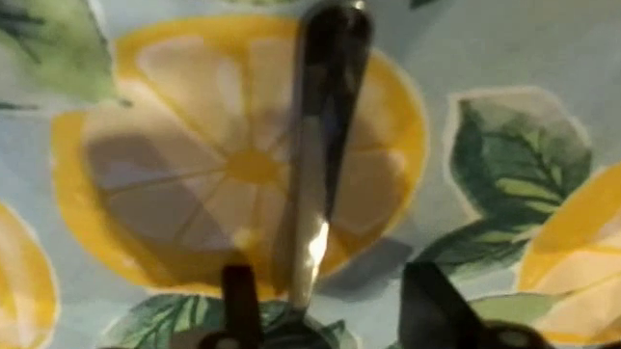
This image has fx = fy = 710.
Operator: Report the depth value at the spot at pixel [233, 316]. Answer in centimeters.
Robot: roughly 13.7 cm
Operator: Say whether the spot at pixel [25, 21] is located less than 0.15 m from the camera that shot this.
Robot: yep
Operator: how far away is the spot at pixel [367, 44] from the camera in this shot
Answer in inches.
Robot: roughly 5.2 in
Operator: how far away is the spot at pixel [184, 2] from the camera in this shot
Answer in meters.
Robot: roughly 0.117 m
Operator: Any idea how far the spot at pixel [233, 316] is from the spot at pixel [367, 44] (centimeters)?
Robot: roughly 5.7 cm
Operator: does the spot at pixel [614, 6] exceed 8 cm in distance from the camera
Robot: yep
